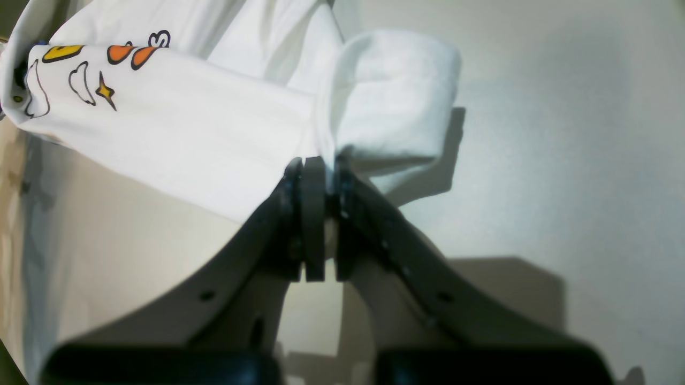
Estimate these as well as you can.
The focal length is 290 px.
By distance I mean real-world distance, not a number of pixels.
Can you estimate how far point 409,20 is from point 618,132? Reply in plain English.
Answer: roughly 124 mm
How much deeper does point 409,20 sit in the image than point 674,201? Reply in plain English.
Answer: Around 57 mm deeper.
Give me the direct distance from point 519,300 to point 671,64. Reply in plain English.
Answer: Roughly 125 mm in a straight line.
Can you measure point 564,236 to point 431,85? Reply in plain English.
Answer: 93 mm
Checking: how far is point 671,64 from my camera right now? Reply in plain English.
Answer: 127 mm from the camera.
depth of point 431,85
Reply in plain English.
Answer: The depth is 126 mm.
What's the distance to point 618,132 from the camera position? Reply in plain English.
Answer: Looks like 132 mm.
